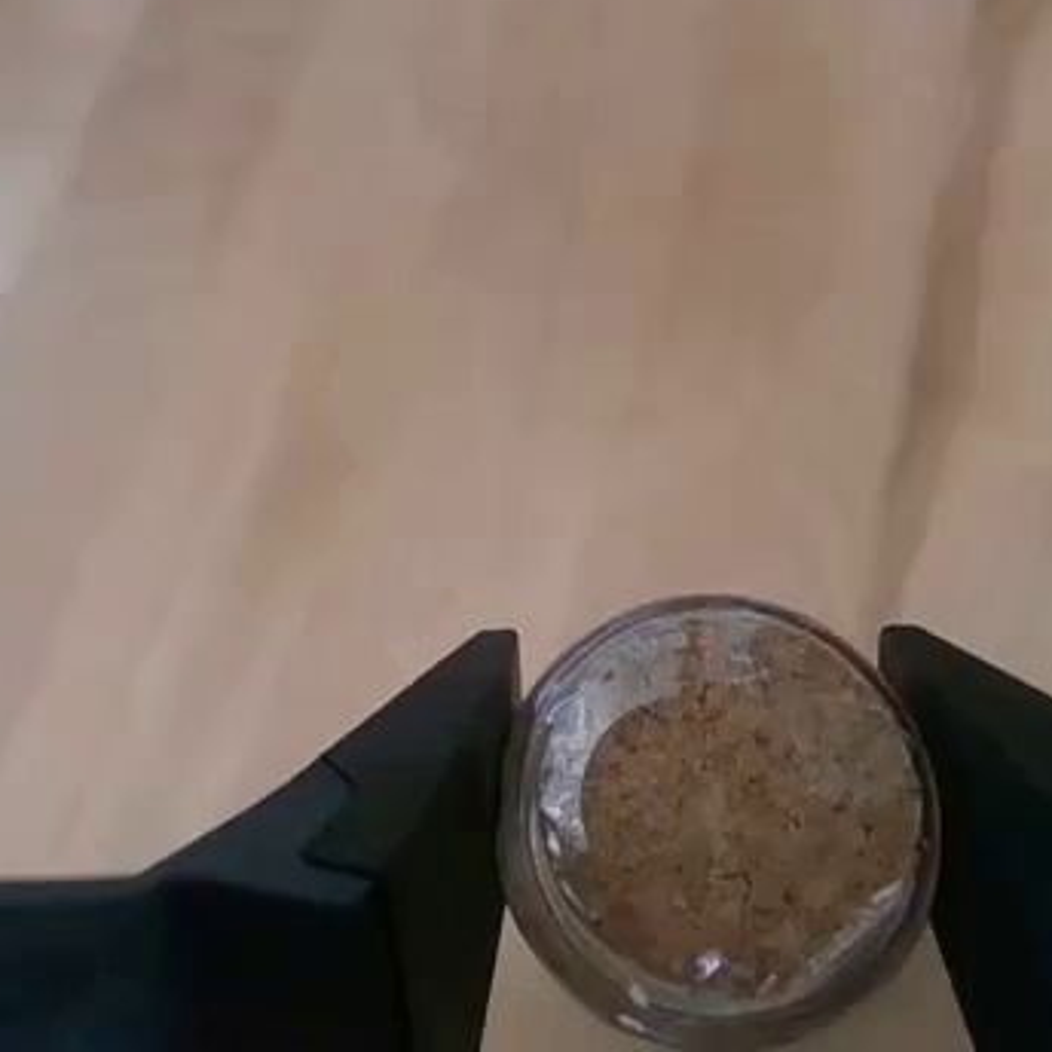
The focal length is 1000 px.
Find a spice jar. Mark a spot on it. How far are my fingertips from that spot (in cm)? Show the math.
Where the fingertips would meet: pixel (684, 685), depth ≈ 11.0 cm
Spice jar: pixel (717, 781), depth ≈ 7.9 cm
Forward = object depth - fingertip depth = 7.9 - 11.0 = -3.1 cm
Right of the fingertips ≈ 0.0 cm
Down from the fingertips ≈ 0.2 cm
Total distance = sqrt(forward^2 + right^2 + down^2) = sqrt((-3.1)^2 + 0.0^2 + 0.2^2) = 3.1 cm
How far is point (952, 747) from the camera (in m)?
0.082
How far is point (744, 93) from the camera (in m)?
0.197
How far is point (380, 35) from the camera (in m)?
0.218
